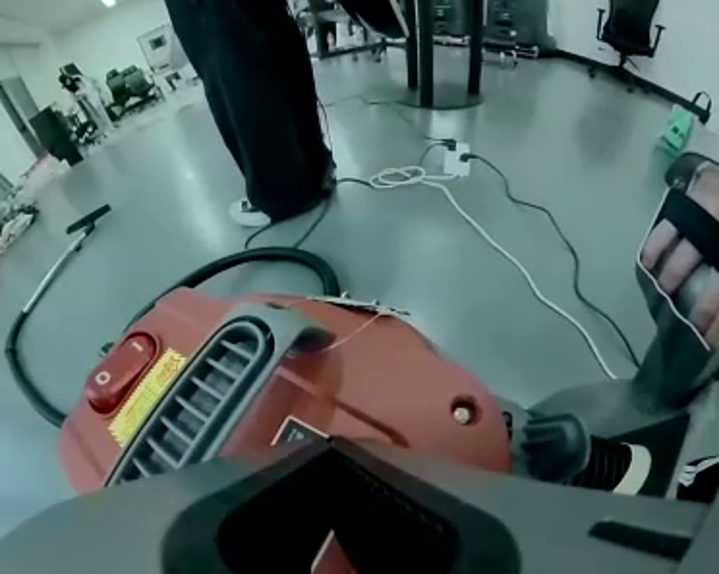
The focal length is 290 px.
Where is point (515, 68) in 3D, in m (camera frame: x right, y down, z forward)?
(1.530, -2.096, 2.311)

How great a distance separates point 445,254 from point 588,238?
46.7cm

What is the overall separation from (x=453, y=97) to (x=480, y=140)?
0.676 meters

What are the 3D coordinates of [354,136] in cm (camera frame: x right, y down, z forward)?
(-1.5, -73.7, 134.6)

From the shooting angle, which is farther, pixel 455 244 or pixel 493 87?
pixel 493 87

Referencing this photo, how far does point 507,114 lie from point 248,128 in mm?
1442

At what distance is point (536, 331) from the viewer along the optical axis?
0.603m

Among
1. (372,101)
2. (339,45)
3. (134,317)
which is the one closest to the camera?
(134,317)

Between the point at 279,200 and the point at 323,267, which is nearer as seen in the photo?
the point at 323,267

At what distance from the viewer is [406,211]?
0.910 meters

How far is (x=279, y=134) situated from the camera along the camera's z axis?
75.0 centimetres

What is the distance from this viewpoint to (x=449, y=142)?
115.5cm

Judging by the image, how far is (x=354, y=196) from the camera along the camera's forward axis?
996 mm

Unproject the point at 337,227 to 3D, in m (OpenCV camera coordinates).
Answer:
(-0.067, -0.186, 0.891)

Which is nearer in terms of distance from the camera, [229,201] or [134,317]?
[134,317]

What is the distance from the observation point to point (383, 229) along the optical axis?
2.840ft

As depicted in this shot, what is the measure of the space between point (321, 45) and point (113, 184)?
11.231 feet

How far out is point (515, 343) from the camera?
23.33 inches

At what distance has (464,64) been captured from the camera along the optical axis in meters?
2.360

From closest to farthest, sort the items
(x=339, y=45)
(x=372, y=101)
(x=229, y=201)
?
(x=229, y=201)
(x=372, y=101)
(x=339, y=45)

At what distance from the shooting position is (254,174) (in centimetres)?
80.6

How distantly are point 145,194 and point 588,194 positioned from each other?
1.972 m

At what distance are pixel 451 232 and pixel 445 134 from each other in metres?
0.742
